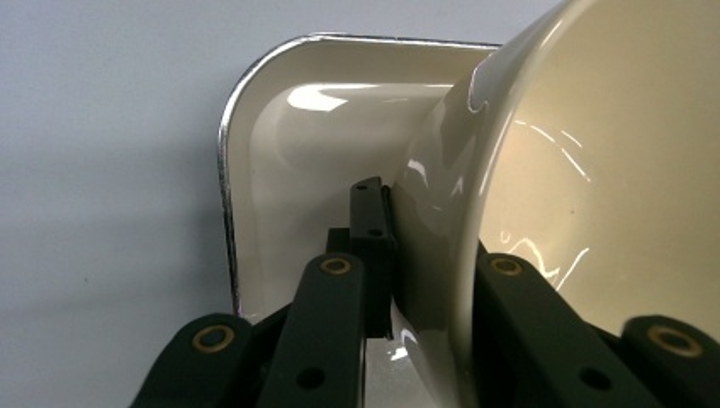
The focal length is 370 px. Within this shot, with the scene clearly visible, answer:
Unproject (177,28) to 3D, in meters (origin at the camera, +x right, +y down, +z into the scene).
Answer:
(-0.049, -0.047, 0.098)

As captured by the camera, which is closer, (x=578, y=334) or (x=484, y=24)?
(x=578, y=334)

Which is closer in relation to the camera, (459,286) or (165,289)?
(459,286)

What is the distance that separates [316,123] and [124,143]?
52 millimetres

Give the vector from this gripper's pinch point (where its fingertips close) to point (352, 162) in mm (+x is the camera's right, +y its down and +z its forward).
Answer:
(-12, -15, 6)

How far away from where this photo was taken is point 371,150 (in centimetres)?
12.0

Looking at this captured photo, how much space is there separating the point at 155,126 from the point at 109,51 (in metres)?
0.02

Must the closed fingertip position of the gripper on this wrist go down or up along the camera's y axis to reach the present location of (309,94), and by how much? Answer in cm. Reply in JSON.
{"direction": "up", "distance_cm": 3.5}

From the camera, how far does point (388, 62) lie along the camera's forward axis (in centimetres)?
11.3

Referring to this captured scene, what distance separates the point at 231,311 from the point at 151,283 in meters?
0.02

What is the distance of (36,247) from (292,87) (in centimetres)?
7.7

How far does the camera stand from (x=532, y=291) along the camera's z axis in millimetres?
65

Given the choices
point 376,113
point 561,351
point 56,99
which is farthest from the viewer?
point 376,113

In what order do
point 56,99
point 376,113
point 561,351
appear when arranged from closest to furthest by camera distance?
point 561,351
point 56,99
point 376,113

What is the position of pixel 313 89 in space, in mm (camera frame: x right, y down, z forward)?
(-14, -34, 110)

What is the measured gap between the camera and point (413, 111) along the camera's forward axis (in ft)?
0.41

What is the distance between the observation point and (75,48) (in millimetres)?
90

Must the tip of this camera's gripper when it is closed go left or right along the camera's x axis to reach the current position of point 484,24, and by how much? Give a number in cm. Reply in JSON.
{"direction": "right", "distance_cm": 3.5}

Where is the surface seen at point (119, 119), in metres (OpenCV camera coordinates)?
(-0.062, -0.022, 0.095)

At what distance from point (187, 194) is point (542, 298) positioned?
3.57 inches

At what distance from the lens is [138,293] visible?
0.10 meters

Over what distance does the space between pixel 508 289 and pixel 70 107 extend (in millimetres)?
109

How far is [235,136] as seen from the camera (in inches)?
3.86

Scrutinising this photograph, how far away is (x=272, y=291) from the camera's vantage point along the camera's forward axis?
112mm

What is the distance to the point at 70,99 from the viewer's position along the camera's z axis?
9.1 centimetres

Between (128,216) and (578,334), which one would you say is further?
(128,216)

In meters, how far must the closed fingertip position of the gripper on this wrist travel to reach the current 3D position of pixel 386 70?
0.04
